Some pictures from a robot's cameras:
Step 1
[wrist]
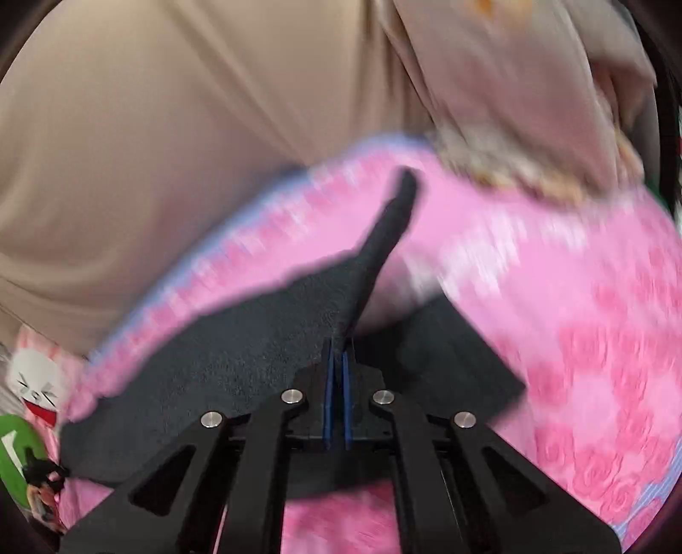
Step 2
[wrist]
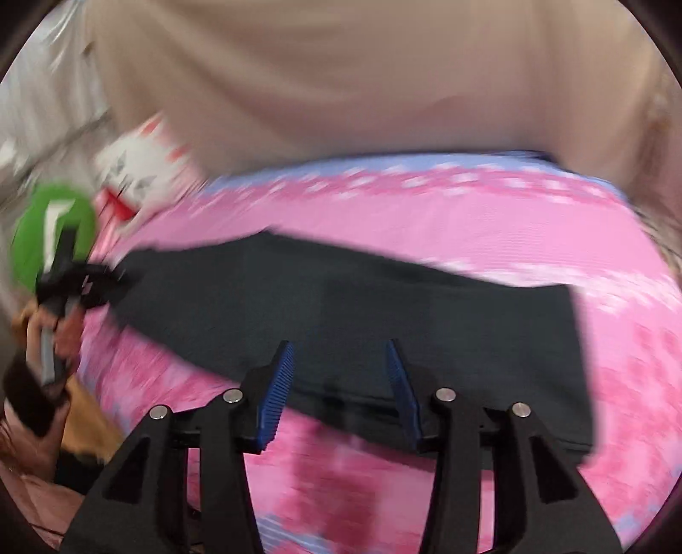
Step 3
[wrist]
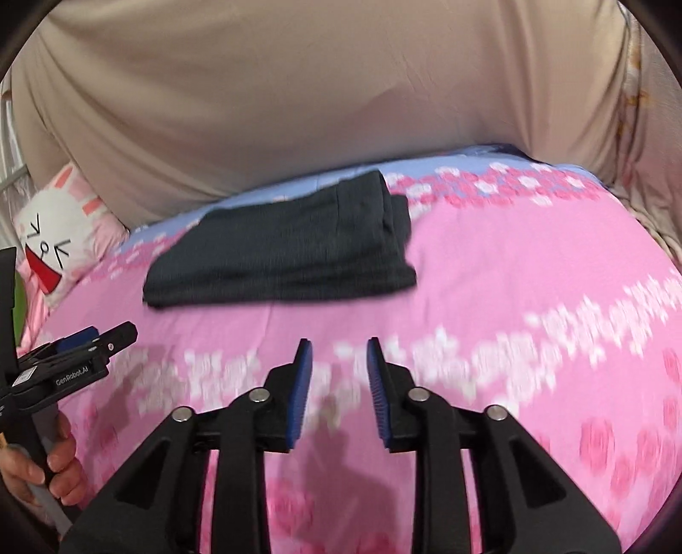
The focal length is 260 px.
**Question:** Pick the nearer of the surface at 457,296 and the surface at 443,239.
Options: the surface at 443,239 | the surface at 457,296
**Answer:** the surface at 457,296

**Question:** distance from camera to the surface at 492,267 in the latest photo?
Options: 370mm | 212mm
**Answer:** 212mm

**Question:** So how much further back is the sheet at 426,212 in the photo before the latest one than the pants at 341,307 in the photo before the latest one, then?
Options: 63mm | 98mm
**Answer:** 98mm

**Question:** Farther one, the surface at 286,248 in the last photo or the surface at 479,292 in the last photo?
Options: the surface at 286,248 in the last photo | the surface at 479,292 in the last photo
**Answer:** the surface at 286,248 in the last photo

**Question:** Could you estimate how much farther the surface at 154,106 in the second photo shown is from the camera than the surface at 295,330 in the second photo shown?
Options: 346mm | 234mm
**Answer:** 346mm

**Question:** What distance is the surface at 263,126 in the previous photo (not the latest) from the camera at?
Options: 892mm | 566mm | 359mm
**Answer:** 566mm

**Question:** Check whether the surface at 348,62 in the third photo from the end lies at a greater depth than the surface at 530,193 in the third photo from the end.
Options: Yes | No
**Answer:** Yes

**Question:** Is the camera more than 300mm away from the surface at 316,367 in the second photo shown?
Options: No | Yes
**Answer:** No

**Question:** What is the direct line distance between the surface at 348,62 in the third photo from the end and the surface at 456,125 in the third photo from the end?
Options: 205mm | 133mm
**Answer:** 205mm

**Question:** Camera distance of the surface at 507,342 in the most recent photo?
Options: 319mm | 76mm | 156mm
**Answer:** 156mm

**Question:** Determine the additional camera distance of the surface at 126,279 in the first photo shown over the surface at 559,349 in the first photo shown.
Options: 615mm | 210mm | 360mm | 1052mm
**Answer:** 360mm

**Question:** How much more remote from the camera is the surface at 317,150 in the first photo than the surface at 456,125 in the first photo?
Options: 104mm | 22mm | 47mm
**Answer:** 104mm

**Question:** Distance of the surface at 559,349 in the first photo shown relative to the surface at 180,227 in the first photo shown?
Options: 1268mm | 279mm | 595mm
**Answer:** 595mm

